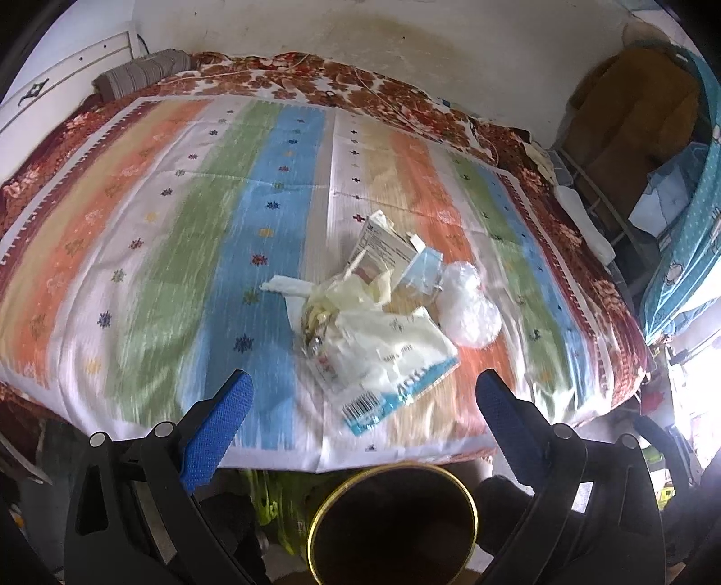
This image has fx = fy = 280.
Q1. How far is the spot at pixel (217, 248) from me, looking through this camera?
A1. 13.2 in

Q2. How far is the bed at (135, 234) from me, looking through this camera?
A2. 11.6 in

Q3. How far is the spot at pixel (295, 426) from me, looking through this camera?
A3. 10.0 in

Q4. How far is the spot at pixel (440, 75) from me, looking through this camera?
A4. 34.4 in

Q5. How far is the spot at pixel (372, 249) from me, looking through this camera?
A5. 13.0 in

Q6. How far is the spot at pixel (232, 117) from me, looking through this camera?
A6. 20.9 in

